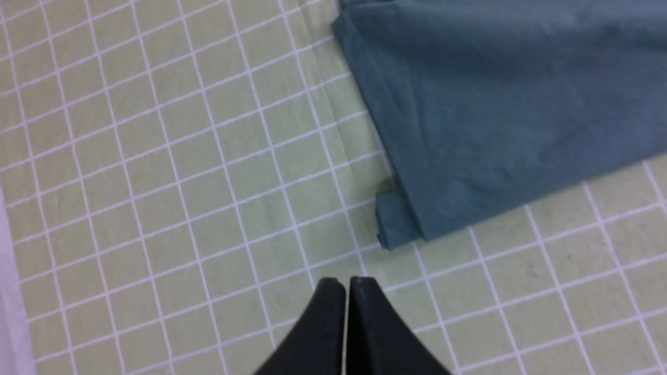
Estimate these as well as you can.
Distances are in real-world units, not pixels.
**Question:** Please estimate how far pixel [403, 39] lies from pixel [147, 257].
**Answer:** Roughly 309 mm.

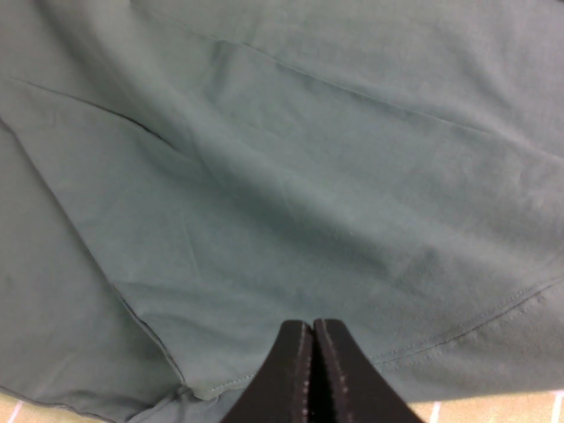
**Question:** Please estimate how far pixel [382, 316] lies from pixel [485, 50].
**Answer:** Roughly 175 mm.

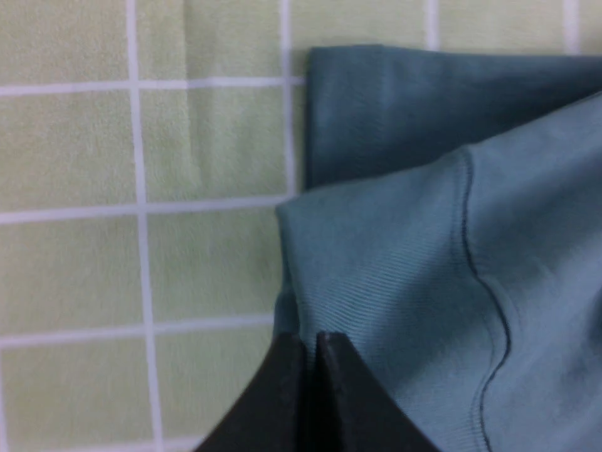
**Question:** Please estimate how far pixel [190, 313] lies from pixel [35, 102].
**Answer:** Roughly 77 mm.

